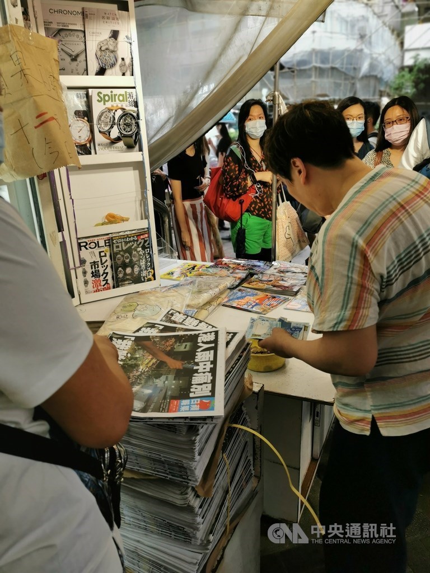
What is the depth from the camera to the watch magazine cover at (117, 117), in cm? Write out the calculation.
Opposite edges: (114, 88), (114, 152)
Real size across the line of sight ~ 25.9 cm
Size in the image = 152 - 88 = 64 px
Focal length ~ 410 px
Depth = focal length * real size / size in the image = 410 * 25.9 / 64 = 165.9 cm
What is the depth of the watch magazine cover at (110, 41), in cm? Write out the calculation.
Opposite edges: (105, 8), (108, 75)
Real size across the line of sight ~ 26.6 cm
Size in the image = sqrt((108 - 105)**2 + (75 - 8)**2) = 67 px
Depth = focal length * real size / size in the image = 410 * 26.6 / 67 = 162.8 cm
